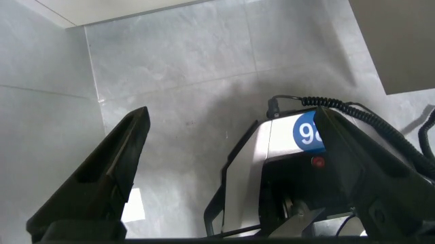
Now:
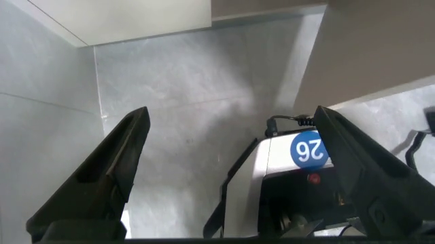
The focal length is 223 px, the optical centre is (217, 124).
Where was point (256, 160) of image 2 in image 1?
[257, 143]
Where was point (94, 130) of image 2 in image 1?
[92, 116]
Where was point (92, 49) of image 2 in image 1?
[83, 29]
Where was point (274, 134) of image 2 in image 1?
[276, 115]
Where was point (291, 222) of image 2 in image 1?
[294, 206]
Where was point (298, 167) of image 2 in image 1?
[301, 149]
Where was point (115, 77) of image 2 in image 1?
[110, 59]
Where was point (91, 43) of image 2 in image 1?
[80, 23]
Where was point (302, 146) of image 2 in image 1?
[305, 127]
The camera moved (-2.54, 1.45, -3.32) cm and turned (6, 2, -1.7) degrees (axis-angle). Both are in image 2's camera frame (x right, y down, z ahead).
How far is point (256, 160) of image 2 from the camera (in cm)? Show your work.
Same point in image 1: (257, 143)
Lens distortion: small
With the camera's turn undone = (257, 143) rotated by (-6, -2, 1.7) degrees = (249, 168)
Disparity in y = 168 - 160 = 8 px, too small to triangulate
Depth by eye ≈ 54.6 cm
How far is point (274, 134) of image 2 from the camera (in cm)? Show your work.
Same point in image 1: (276, 115)
Lens distortion: small
With the camera's turn undone = (276, 115) rotated by (-6, -2, 1.7) degrees = (268, 140)
Disparity in x = 268 - 274 = -6 px, too small to triangulate
Depth by eye ≈ 57.2 cm
